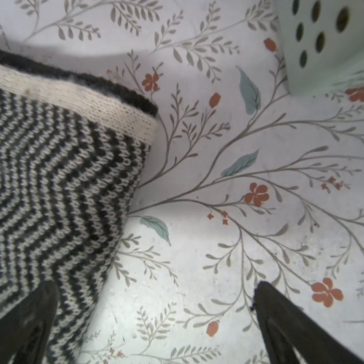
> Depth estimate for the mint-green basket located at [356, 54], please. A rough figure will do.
Relative to the camera, the mint-green basket located at [356, 54] sits at a depth of 83 mm.
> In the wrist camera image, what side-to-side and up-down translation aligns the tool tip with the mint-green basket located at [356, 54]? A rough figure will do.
The gripper is lined up with the mint-green basket located at [356, 54] once it moves 81 mm to the right and 93 mm up.
